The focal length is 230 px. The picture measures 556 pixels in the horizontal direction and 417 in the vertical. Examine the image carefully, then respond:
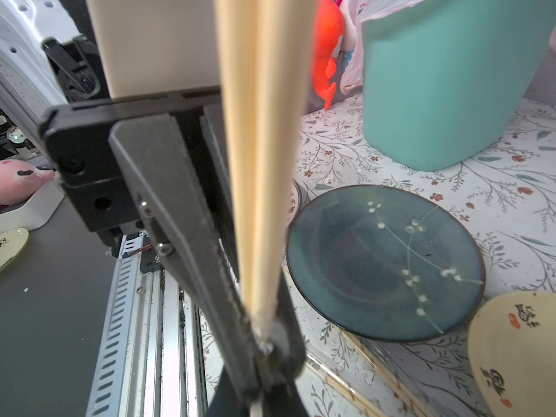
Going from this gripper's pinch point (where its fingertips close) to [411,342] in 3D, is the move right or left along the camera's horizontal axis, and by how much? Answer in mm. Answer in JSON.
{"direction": "right", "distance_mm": 131}

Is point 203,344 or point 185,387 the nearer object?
point 185,387

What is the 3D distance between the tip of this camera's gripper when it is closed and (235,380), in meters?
0.032

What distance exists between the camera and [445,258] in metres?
0.292

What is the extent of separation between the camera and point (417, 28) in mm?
301

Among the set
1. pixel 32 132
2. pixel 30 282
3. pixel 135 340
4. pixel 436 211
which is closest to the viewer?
pixel 135 340

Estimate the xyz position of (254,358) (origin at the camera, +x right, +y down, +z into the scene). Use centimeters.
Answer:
(-0.7, 4.0, 6.7)

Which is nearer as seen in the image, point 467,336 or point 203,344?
point 467,336

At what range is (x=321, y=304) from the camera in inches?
10.55

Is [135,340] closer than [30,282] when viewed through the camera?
Yes

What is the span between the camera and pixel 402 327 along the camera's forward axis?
243 millimetres

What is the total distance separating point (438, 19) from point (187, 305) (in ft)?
1.475

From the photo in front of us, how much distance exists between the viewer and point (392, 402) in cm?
22.2

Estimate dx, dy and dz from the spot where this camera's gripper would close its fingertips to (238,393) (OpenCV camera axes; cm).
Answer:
(-0.2, -0.3, -3.4)

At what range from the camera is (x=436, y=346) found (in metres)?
0.248

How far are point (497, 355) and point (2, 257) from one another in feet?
2.714

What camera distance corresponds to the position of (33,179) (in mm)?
486

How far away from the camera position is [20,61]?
0.252 metres

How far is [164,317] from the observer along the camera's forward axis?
1.014 ft

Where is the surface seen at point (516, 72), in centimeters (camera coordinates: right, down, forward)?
(30.3, -16.3, 32.7)

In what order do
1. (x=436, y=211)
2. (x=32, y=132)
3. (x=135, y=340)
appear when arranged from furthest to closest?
1. (x=32, y=132)
2. (x=436, y=211)
3. (x=135, y=340)

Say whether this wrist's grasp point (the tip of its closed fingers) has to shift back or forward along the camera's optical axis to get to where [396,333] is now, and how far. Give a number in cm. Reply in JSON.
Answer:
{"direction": "forward", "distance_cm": 14.3}

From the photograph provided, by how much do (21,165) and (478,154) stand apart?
925mm

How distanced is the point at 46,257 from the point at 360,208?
24.03 inches

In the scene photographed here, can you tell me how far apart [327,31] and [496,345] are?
595mm

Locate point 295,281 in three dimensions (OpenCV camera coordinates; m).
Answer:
(0.019, 0.082, 0.289)
